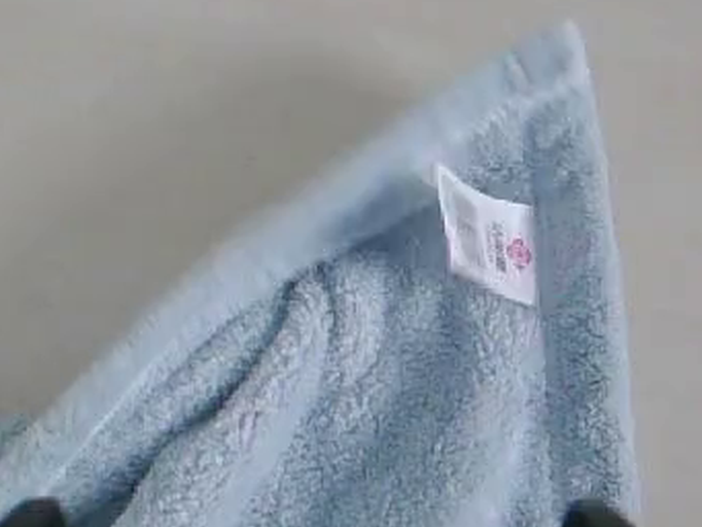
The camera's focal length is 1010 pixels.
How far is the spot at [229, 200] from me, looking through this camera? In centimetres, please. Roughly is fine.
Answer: Roughly 33 cm from the viewpoint.
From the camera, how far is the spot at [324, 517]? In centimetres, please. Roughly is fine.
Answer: The spot at [324, 517] sits about 29 cm away.
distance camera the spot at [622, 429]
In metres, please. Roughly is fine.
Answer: The depth is 0.29 m.
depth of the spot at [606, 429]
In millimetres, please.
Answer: Somewhere near 287 mm.
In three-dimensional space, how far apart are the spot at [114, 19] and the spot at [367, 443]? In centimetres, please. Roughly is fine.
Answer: 18 cm or so.
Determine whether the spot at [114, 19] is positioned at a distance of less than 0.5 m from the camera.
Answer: Yep
